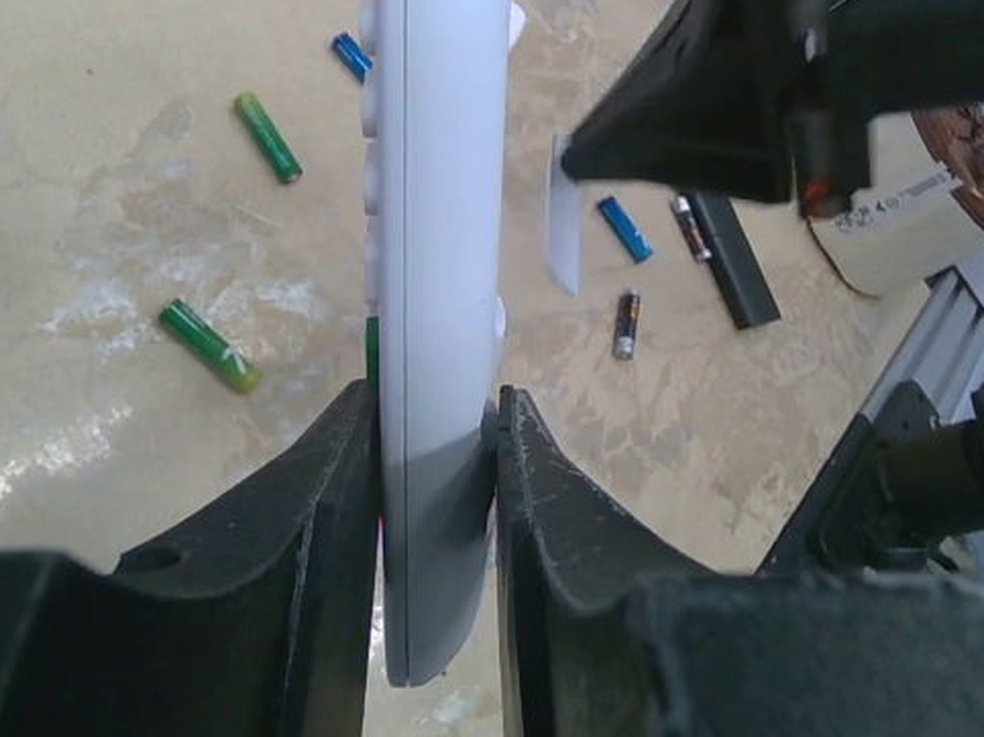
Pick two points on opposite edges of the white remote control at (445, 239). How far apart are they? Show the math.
Actual span ≈ 1.8 cm
Opposite edges: (368, 237), (498, 242)
Span in the image = sqrt((498 - 368)^2 + (242 - 237)^2) = 130 px
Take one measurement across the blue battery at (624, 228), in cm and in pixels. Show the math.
Actual span ≈ 4.4 cm
Opposite edges: (603, 198), (647, 260)
Span in the image = sqrt((647 - 603)^2 + (260 - 198)^2) = 76 px
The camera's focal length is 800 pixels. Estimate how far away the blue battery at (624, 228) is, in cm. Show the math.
Depth = focal length * actual span / span in the image = 800 * 4.4 / 76 = 46.3 cm
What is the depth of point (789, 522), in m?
0.445
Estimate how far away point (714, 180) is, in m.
0.267
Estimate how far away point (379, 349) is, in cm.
11.8
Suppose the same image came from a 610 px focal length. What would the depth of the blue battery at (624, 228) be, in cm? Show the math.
Depth = focal length * actual span / span in the image = 610 * 4.4 / 76 = 35.3 cm
